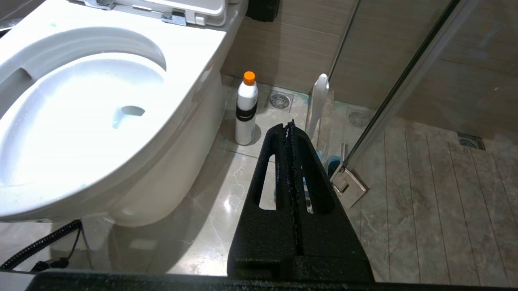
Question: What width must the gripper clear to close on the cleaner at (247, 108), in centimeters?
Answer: 6.3 centimeters.

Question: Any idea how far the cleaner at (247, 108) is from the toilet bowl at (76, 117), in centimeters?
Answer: 42.0 centimeters.

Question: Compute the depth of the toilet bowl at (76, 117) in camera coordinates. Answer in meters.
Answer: 0.577 meters.

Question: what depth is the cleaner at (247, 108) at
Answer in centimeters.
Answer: 76.9 centimeters.

